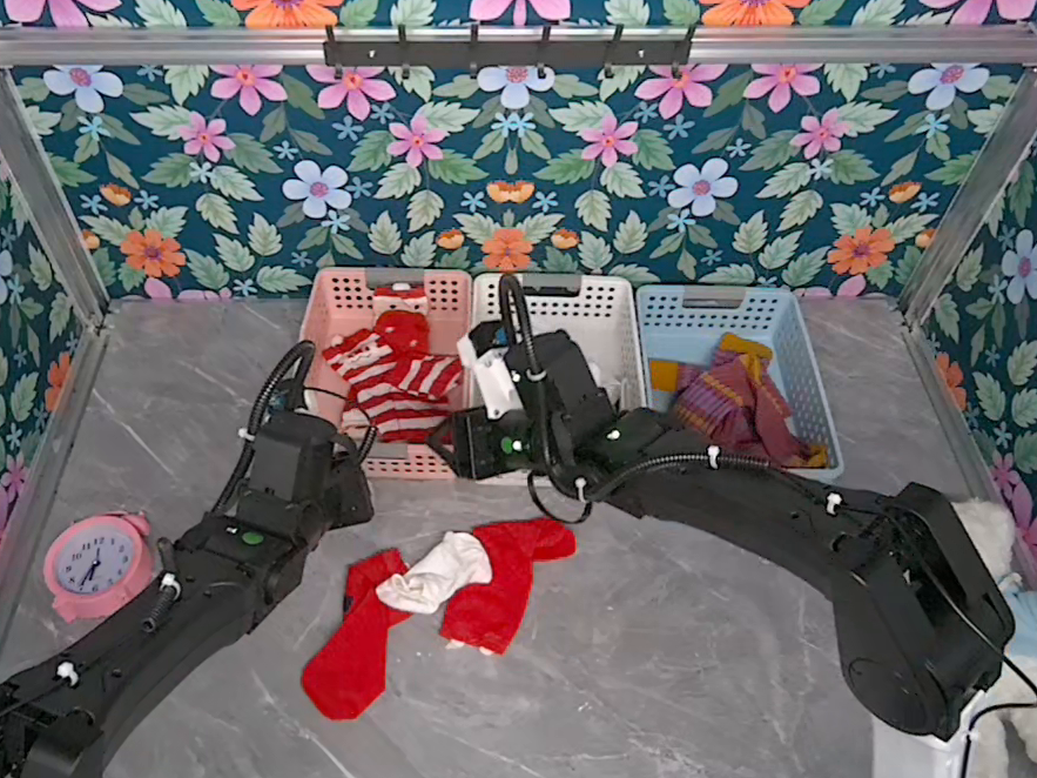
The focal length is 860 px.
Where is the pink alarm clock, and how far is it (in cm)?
(89, 559), 94.3 cm
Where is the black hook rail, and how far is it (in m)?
(677, 55), 0.937 m
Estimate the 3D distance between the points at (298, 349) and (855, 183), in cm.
80.2
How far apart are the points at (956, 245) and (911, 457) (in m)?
0.314
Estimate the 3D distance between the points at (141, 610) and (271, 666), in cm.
38.5
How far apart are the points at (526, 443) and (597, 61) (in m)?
0.447
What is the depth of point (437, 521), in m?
1.003
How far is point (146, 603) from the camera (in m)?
0.554
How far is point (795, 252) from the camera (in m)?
1.203
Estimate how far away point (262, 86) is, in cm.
100.7
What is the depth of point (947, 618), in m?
0.528
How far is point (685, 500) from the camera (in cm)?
61.7
